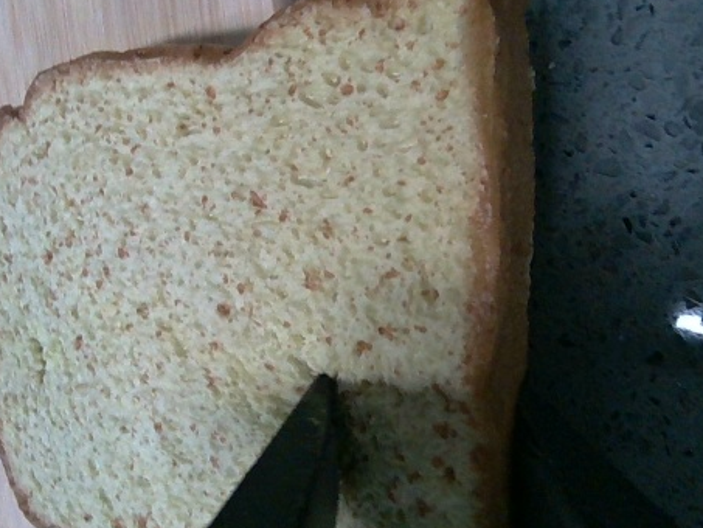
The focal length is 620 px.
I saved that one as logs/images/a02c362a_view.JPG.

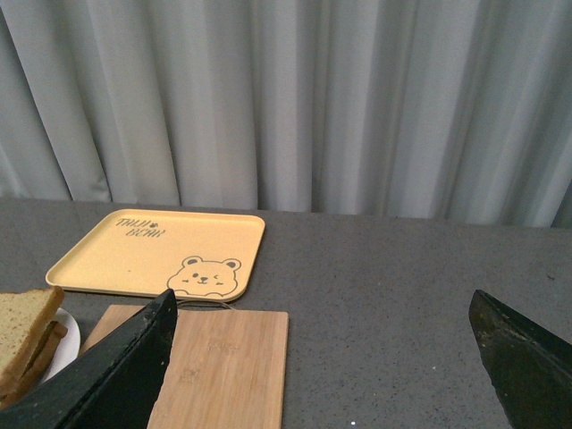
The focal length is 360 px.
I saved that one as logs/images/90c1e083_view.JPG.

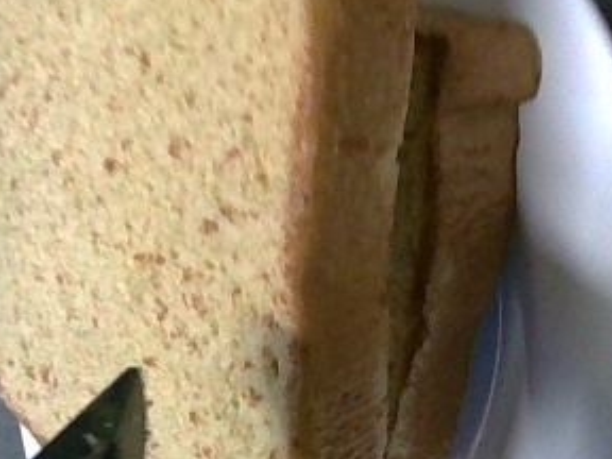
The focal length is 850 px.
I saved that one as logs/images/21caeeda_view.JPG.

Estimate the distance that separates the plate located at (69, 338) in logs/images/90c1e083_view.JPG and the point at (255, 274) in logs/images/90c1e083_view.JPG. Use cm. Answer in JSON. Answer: {"answer_cm": 25.4}
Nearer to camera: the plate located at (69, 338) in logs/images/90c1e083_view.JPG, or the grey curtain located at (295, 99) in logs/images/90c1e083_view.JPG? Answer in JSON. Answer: {"answer": "plate"}
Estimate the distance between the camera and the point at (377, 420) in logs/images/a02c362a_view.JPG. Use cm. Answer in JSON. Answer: {"answer_cm": 9.0}
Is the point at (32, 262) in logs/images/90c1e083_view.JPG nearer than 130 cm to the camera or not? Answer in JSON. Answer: {"answer": true}
